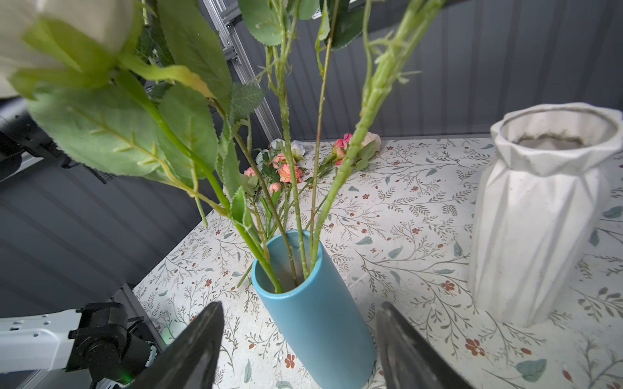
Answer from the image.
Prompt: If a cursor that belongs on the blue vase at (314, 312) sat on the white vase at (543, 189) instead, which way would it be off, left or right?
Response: Right

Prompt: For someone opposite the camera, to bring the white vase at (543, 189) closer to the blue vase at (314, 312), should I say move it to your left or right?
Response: Right

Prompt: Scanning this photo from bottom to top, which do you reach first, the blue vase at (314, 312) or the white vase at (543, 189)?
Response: The blue vase

